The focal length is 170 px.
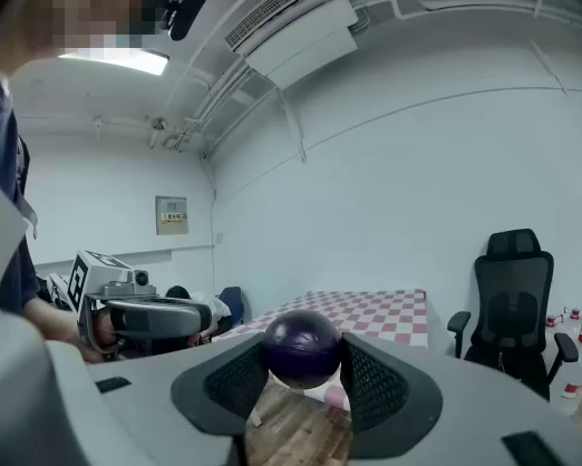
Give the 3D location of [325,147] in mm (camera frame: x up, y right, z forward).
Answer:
(792, 301, 1461)

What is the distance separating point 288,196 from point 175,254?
1882mm

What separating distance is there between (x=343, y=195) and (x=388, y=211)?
389 millimetres

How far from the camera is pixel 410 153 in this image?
1003 millimetres

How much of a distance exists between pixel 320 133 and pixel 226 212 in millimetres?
1770

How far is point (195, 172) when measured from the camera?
8.531 ft

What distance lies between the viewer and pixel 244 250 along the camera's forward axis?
2.270m

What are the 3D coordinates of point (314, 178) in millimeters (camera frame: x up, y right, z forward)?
(508, 218, 1535)

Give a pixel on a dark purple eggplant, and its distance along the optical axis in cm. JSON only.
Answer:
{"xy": [302, 348], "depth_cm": 7.9}

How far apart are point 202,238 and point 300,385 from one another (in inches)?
112.84

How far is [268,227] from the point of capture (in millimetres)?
1950

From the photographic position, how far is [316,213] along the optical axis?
153.4cm

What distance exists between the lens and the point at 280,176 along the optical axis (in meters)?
1.816

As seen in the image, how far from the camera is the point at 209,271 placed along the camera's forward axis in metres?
2.571

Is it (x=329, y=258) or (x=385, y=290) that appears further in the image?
(x=329, y=258)

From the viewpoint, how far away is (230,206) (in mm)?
2488

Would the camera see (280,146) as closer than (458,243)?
No

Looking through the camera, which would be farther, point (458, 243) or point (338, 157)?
point (338, 157)
